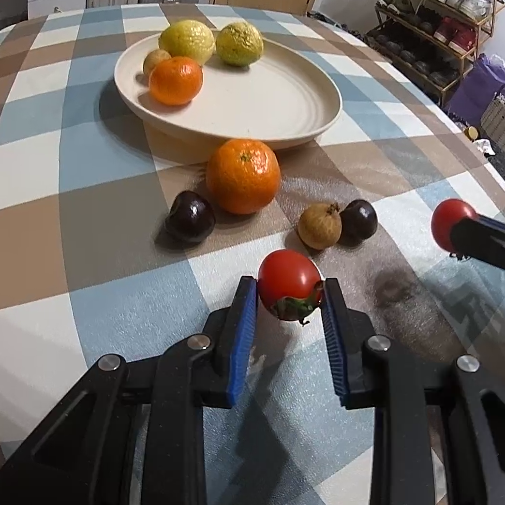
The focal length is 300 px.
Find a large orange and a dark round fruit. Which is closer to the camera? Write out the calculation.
Large orange: at (244, 182), depth: about 14.9 cm
Dark round fruit: at (360, 221), depth: about 17.6 cm
Depths: 14.9 < 17.6
Closer: large orange
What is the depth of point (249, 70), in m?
0.283
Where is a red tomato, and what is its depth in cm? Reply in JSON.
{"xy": [289, 284], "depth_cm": 11.4}
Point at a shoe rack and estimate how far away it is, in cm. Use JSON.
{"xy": [437, 17], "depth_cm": 127.6}
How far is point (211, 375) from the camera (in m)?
0.070
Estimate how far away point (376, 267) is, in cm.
18.0
